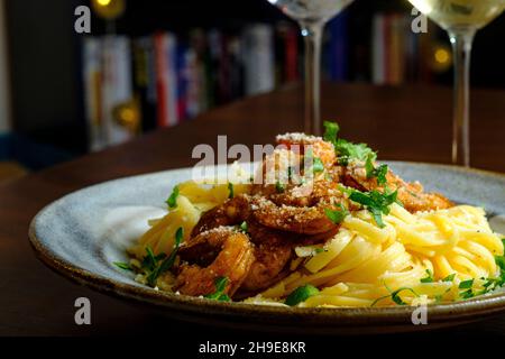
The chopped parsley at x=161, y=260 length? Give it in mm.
30 millimeters

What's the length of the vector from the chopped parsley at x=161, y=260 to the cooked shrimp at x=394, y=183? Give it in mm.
117 millimeters

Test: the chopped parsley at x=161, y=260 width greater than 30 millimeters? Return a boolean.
false

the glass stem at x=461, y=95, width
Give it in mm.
9 millimeters

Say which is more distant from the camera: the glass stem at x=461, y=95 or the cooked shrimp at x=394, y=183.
the glass stem

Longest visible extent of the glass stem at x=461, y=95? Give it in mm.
80 millimeters

